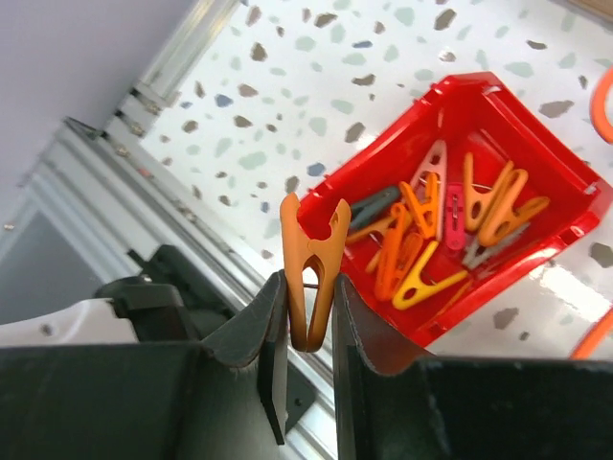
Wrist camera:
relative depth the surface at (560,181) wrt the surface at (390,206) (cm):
-5.3
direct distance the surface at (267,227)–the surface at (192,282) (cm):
8.7
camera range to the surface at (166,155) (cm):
37.7
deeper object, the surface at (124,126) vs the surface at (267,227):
surface at (124,126)
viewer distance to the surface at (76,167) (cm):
40.4
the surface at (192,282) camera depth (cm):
34.7
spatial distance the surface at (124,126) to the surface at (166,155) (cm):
8.4
